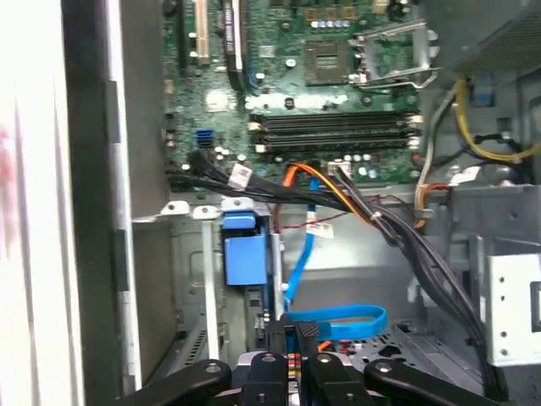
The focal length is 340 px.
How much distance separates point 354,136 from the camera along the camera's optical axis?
319mm

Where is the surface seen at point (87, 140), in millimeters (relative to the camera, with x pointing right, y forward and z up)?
(-91, 166, 31)

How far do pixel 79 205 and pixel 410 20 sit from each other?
33.4cm

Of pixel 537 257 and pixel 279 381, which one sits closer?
pixel 279 381

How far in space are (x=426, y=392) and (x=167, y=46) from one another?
1.119ft

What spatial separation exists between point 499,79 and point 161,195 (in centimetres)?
33.9

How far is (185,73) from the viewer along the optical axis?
324 mm

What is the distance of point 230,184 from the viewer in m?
0.26

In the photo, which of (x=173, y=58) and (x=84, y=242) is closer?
(x=84, y=242)

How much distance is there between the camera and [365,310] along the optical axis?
216 mm

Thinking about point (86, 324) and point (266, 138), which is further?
point (266, 138)

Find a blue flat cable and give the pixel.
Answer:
(339, 324)

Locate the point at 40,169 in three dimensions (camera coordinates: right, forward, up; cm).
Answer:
(-23.7, 34.1, 3.5)

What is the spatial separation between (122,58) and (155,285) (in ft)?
0.57

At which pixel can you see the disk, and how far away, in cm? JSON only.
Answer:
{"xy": [244, 255], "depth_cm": 18.5}

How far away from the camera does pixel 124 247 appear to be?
0.17m

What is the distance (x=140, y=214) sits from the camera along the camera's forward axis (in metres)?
0.20

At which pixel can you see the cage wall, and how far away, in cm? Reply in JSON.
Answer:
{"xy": [190, 280], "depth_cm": 33.6}

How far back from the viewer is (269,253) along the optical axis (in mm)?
193

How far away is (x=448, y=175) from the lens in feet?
1.10
